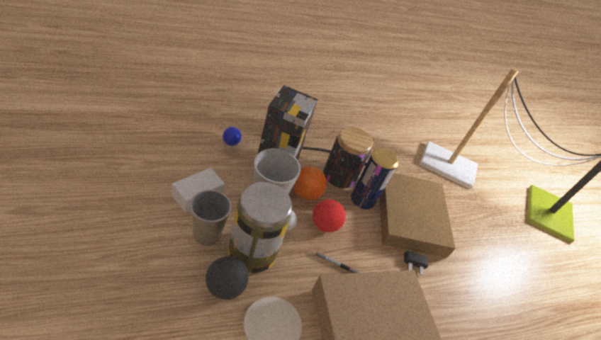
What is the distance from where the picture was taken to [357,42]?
4.454 ft

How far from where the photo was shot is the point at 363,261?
2.621 feet

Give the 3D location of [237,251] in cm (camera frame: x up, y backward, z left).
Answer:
(-13.1, -69.5, 10.2)

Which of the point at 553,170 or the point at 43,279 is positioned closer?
the point at 43,279

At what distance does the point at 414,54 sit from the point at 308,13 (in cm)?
36.8

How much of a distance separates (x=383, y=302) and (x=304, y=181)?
26.6cm

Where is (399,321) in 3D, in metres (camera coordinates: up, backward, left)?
(-0.236, -0.672, -0.154)

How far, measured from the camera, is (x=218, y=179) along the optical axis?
0.804 m

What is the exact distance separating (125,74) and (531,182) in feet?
3.328

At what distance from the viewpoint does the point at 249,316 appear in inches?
26.49

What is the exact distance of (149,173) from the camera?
0.820 metres

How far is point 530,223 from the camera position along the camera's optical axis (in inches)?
38.15

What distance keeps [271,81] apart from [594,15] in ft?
6.103

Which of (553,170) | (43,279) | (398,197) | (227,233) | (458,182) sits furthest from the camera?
(553,170)

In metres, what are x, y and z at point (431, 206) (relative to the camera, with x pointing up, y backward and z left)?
(-0.075, -0.887, -0.270)

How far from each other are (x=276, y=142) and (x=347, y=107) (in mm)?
372

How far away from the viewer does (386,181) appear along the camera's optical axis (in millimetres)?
825

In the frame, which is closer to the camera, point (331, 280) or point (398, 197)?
point (331, 280)

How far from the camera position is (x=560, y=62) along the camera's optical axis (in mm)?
1613

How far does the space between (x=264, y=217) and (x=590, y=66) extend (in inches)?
63.81

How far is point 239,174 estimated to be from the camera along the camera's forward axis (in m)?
0.871

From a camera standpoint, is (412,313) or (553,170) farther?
(553,170)

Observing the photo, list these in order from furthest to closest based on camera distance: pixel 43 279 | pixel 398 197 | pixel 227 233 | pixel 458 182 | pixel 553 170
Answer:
pixel 553 170
pixel 458 182
pixel 398 197
pixel 227 233
pixel 43 279
